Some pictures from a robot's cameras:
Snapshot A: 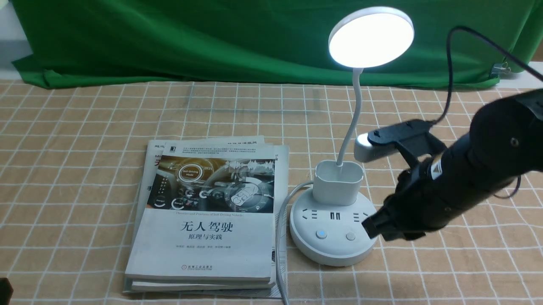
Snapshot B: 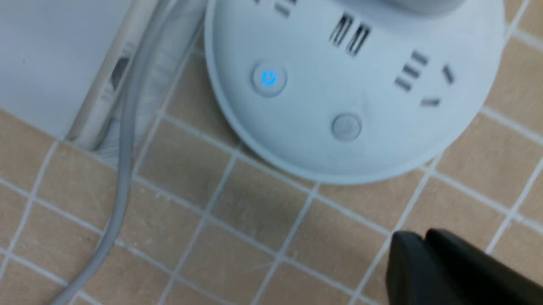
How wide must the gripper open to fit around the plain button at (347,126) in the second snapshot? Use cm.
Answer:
1.3 centimetres
